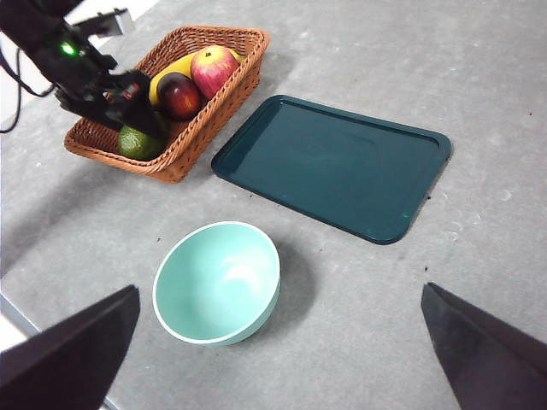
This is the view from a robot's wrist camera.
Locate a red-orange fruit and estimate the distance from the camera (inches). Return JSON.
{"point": [214, 70], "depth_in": 21.1}
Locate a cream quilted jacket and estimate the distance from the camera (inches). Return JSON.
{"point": null, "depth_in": null}
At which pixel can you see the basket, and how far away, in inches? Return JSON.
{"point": [217, 97], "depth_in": 19.9}
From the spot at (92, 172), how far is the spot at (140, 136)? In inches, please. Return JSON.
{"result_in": 5.1}
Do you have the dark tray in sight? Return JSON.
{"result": true}
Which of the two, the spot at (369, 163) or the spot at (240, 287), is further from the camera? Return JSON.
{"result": "spot at (369, 163)"}
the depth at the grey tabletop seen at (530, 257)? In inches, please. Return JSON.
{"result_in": 13.8}
